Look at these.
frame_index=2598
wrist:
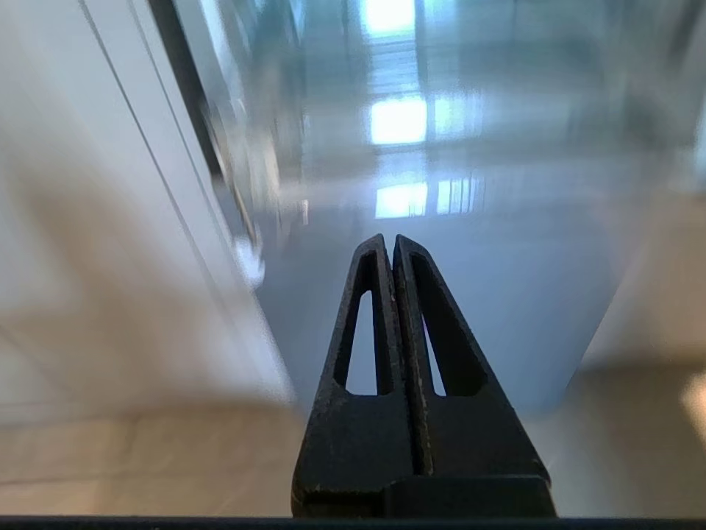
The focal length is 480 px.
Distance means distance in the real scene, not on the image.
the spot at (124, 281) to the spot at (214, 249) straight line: 19 cm.
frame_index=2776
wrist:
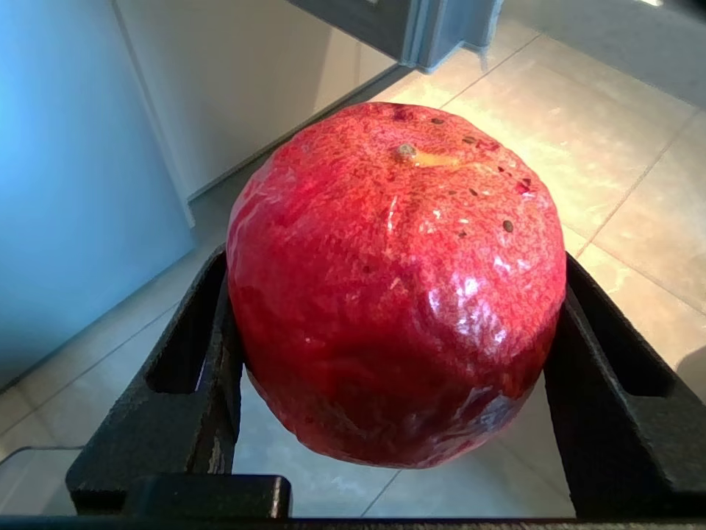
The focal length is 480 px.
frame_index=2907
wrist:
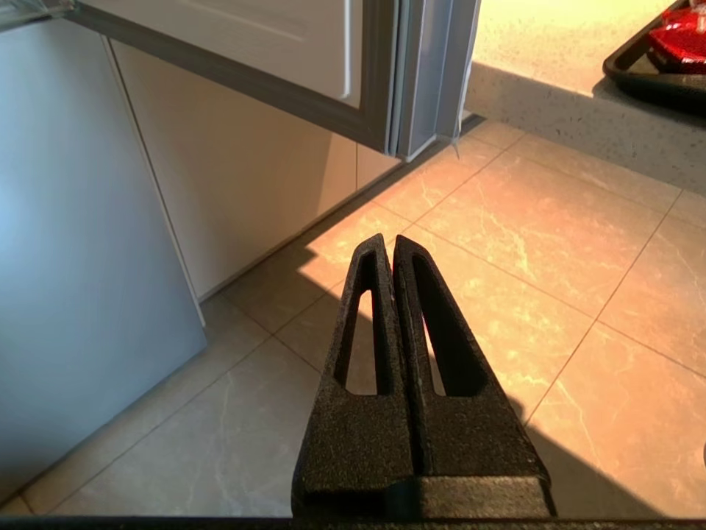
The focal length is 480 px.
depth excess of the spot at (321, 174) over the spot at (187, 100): 45 cm.
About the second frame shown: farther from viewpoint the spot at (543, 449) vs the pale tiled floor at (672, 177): The pale tiled floor at (672, 177).
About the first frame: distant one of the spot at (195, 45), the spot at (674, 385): The spot at (674, 385).
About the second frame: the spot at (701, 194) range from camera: 134 cm.
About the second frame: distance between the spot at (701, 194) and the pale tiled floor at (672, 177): 9 cm.
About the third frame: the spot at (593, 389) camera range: 110 cm.
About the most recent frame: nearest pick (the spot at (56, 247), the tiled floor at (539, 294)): The spot at (56, 247).
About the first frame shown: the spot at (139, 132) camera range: 63 cm.
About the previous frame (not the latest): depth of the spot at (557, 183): 134 cm.
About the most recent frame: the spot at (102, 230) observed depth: 80 cm.
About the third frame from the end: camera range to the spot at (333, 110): 65 cm.
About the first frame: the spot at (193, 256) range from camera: 81 cm.
